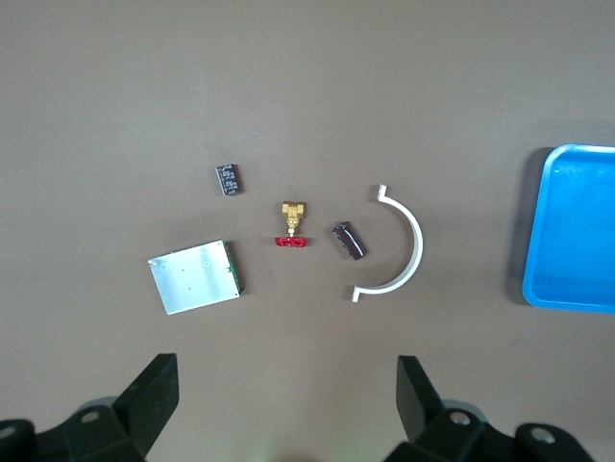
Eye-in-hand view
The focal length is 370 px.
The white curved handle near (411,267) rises 2.5 centimetres from the work surface.
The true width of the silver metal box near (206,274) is 13.2 centimetres.
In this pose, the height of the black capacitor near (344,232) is 2.5 centimetres.
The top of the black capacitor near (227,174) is 2.3 centimetres above the work surface.
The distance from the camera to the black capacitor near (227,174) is 59.5 centimetres.
